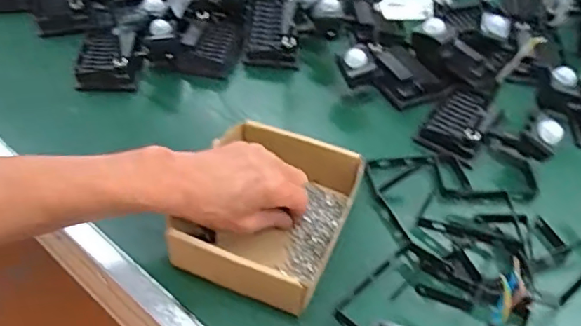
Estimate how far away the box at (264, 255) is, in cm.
51.8
